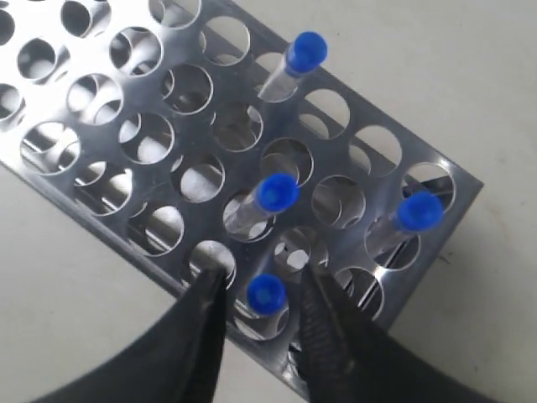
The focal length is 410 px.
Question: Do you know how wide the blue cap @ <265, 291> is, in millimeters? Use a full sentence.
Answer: The blue cap @ <265, 291> has a width of 15 mm.

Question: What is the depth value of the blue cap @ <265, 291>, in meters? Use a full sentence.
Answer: Looking through the camera, the blue cap @ <265, 291> is about 0.15 m away.

